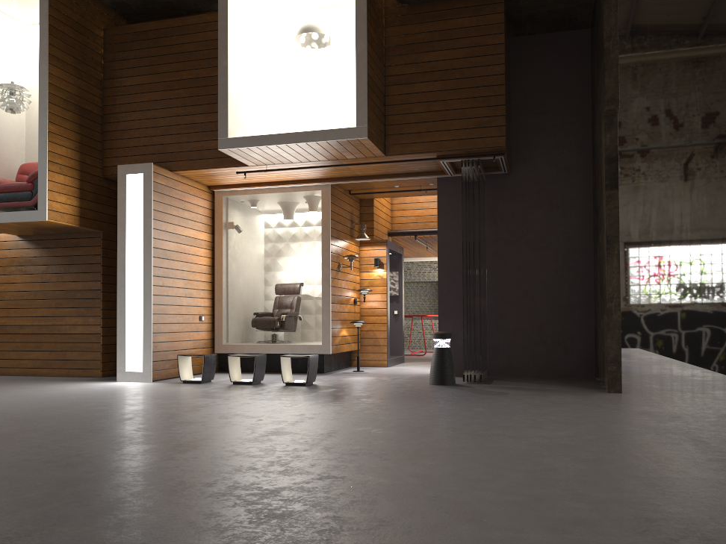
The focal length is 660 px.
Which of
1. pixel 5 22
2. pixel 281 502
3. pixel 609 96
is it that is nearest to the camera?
pixel 281 502

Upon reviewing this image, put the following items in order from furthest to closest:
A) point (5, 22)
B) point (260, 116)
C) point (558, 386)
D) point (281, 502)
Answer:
1. point (5, 22)
2. point (260, 116)
3. point (558, 386)
4. point (281, 502)

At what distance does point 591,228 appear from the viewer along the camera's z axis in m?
9.57

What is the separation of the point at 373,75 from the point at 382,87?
1.56 ft

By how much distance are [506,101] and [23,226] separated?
7.02 metres

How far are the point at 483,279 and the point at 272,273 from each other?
4712 mm

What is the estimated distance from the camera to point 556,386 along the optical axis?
8300mm

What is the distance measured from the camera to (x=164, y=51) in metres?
10.0

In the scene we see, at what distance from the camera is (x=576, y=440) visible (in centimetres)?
452

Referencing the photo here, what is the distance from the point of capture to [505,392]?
7.64 metres

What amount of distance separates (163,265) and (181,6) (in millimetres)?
4135

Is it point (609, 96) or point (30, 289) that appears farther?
point (30, 289)

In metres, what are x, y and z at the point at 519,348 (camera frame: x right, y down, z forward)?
(2.31, 1.13, 9.71)

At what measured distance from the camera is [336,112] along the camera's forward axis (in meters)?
10.1

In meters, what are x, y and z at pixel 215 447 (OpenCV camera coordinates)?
(-0.98, 1.17, 4.36)

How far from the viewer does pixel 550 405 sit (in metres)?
6.41

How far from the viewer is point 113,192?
10.4 metres

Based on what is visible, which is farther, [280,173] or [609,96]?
[280,173]

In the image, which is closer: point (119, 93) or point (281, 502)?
point (281, 502)

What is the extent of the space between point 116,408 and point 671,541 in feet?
17.5

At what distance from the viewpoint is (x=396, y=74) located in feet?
29.7

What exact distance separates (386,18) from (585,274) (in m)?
4.54

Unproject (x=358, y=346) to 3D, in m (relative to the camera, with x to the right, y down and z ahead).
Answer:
(-0.07, 1.24, 10.95)
